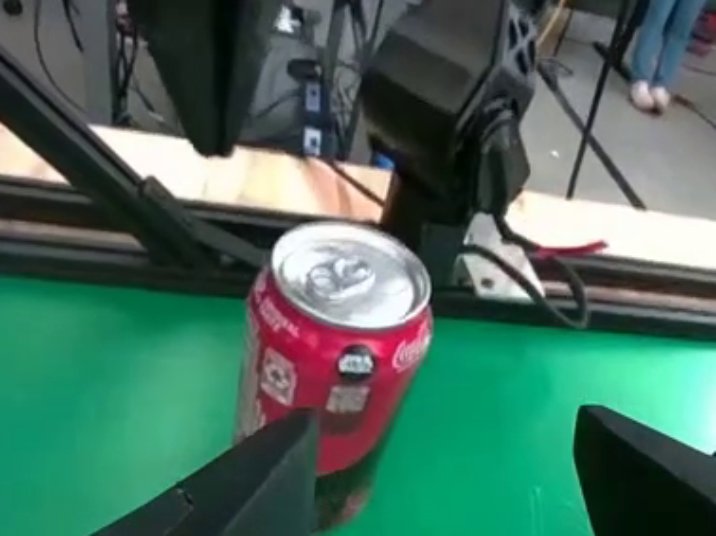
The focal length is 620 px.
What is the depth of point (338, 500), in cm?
24.6
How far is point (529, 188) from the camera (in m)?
2.408
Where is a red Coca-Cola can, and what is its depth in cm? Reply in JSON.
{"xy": [340, 326], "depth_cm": 18.9}
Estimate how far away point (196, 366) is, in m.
0.319
